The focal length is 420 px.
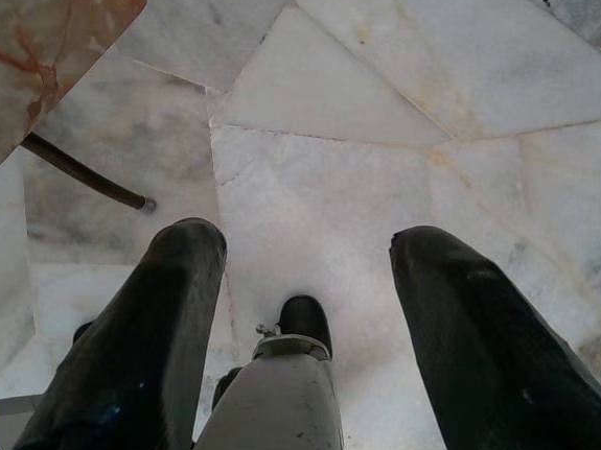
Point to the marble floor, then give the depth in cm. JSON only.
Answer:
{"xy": [373, 95], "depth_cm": 65.1}

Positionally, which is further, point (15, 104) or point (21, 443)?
point (15, 104)

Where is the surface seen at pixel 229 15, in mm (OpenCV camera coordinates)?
(-113, -334, 658)

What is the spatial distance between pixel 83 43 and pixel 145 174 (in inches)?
11.97

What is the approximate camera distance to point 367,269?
0.641 metres

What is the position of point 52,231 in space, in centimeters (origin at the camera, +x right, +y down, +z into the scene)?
(-39.3, 1.0, 65.7)

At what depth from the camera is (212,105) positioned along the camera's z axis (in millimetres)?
657

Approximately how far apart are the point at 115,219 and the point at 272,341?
1.127ft

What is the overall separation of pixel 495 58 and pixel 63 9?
0.589 meters

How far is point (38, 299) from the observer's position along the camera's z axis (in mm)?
654

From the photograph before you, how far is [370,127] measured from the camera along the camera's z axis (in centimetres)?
65.0

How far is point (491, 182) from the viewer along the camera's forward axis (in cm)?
64.0

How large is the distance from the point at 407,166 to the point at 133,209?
0.430m

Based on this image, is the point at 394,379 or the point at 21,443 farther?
the point at 394,379

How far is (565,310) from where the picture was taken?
2.069ft

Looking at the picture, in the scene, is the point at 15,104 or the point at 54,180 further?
the point at 54,180

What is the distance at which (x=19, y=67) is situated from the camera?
335 mm

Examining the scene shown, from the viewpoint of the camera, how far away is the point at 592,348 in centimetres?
62.7
